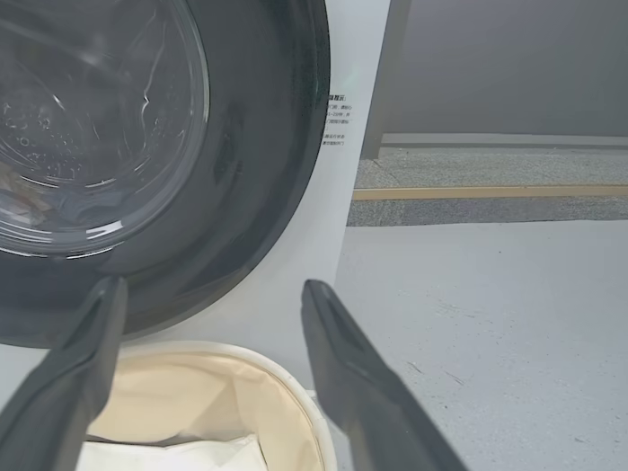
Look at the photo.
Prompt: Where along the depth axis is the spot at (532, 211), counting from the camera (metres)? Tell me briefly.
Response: The z-distance from the camera to the spot at (532, 211) is 1.456 meters.

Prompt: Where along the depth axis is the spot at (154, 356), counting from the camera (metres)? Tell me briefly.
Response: The z-distance from the camera to the spot at (154, 356) is 0.487 meters.

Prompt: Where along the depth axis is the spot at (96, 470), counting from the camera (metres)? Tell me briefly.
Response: The z-distance from the camera to the spot at (96, 470) is 0.449 meters.

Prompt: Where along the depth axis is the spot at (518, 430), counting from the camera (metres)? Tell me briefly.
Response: The z-distance from the camera to the spot at (518, 430) is 0.774 meters.

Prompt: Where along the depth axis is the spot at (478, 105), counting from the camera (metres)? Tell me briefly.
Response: The z-distance from the camera to the spot at (478, 105) is 1.517 meters.

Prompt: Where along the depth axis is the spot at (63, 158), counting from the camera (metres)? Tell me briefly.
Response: The z-distance from the camera to the spot at (63, 158) is 0.421 meters.

